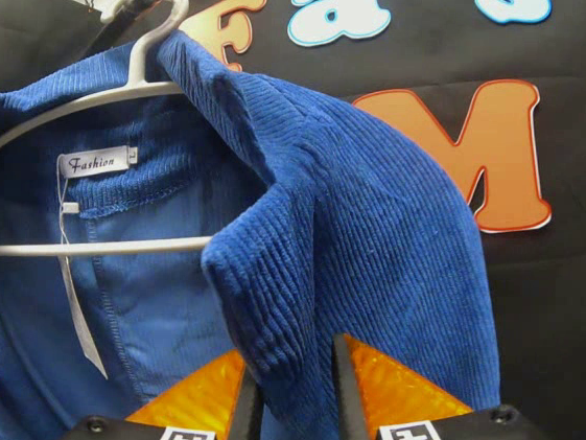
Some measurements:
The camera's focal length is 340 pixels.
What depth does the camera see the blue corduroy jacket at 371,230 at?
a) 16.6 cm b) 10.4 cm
a)
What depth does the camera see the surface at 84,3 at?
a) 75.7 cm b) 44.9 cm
a)
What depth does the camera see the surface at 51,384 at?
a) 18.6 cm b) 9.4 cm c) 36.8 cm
a)
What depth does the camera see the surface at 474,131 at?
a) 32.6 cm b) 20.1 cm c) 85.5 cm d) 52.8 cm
d)
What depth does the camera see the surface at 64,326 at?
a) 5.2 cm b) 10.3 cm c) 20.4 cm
c)
